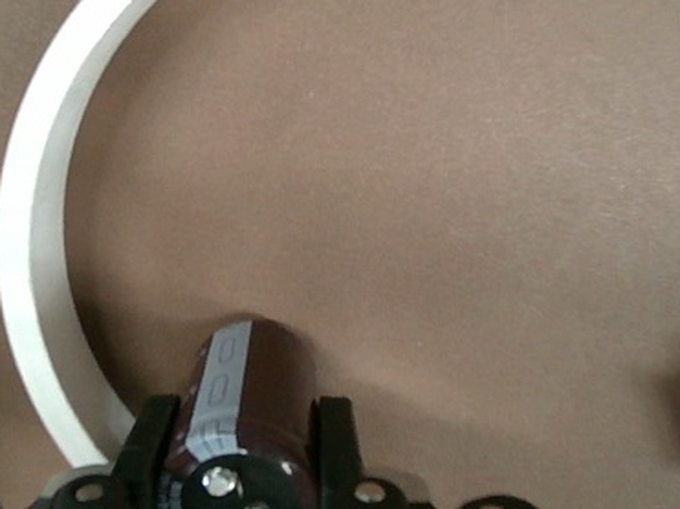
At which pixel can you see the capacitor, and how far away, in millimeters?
(241, 454), 121 millimeters

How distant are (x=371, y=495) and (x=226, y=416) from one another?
28 millimetres

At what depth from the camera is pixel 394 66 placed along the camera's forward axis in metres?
0.157

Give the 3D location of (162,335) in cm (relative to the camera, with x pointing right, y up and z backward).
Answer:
(-4.2, -1.9, -16.6)

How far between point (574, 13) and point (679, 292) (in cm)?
7.2

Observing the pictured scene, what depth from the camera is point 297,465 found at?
0.122 meters

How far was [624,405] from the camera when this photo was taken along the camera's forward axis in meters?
0.184

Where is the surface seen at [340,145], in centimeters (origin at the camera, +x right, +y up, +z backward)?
(0.0, 2.5, -16.0)

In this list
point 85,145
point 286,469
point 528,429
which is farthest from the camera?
point 528,429

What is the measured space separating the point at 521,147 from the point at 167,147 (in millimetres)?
81

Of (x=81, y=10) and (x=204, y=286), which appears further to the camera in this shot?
(x=204, y=286)

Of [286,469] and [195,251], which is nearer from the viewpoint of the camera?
[286,469]

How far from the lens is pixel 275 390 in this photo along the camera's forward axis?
13.8cm

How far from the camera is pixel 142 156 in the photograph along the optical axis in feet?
0.507

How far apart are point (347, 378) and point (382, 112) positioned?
64mm

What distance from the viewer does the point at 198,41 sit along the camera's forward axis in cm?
15.0

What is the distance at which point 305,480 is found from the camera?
12.3 cm

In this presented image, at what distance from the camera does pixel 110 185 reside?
0.155m
